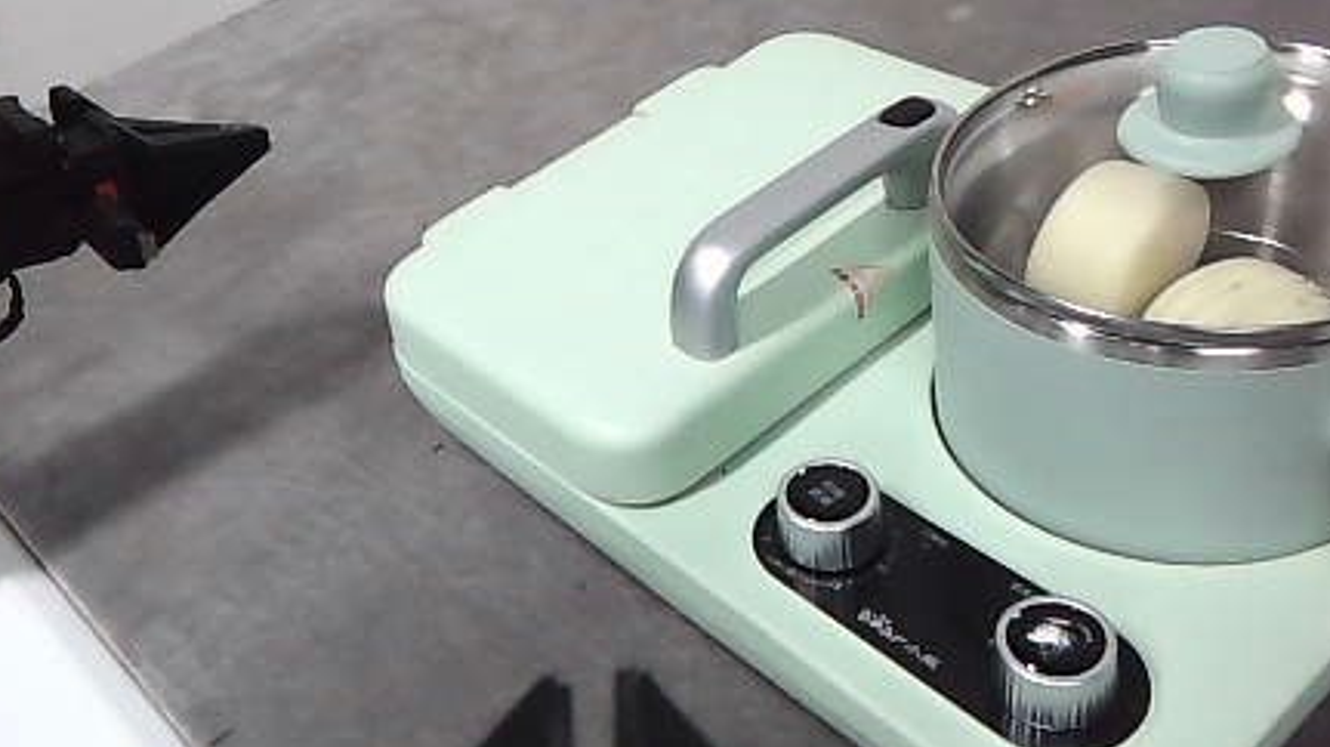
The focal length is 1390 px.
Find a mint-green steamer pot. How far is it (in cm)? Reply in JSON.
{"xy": [1155, 439], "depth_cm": 39.6}
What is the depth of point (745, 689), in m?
0.48
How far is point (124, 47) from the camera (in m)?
1.63
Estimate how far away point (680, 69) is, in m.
0.82
